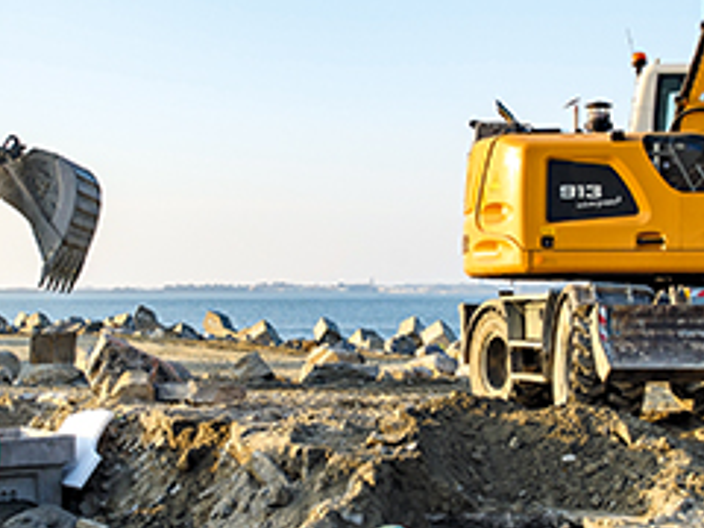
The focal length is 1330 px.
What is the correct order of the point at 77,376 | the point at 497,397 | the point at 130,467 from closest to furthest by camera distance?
the point at 130,467 → the point at 497,397 → the point at 77,376

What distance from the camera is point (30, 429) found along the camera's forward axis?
11.9 m

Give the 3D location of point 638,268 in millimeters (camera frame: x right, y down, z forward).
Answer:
(2346, 41, 10920)

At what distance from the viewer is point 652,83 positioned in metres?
11.9

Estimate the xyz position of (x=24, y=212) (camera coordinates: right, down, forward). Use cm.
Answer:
(-322, -50, 1308)

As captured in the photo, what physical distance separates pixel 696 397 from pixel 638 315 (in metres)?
1.25

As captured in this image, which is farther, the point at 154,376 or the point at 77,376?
the point at 77,376

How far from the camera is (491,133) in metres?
12.2

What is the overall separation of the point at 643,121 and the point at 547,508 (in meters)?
4.39

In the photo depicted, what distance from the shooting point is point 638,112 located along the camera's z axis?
11950mm

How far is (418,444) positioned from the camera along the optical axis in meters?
9.13

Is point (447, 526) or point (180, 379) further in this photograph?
point (180, 379)

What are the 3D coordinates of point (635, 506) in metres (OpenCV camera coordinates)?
(1.92, 1.64, 8.96)

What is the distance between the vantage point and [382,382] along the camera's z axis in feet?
60.3

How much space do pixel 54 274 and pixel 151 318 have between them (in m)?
27.0

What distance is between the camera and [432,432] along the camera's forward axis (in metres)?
9.61

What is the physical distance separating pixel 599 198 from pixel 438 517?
3.62 m

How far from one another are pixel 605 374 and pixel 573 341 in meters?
0.61

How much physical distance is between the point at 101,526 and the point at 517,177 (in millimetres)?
4393

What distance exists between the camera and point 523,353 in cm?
1225

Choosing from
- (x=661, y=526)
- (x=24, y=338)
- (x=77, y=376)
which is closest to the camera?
(x=661, y=526)

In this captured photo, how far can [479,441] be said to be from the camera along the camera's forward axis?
988cm

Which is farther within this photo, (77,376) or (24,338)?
(24,338)
